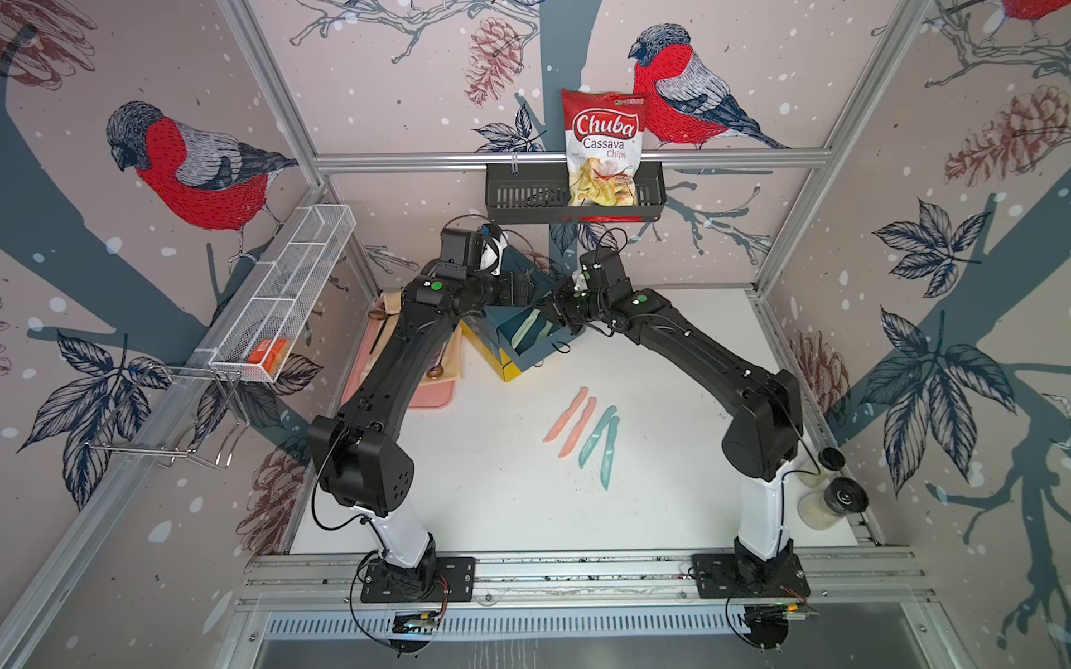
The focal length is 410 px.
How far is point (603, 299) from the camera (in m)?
0.66
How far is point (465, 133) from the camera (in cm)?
93.0
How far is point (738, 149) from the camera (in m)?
0.97
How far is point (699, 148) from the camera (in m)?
0.97
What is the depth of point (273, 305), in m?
0.77
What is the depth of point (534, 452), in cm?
91.1
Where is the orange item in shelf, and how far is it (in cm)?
(273, 360), 66.8 cm
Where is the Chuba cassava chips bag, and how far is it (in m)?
(604, 131), 0.833 m
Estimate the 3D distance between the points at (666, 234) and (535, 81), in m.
0.55
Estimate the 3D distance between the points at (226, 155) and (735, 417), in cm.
94.4
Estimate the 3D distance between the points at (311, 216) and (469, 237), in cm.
50.9
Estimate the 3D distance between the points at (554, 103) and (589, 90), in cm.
8.0
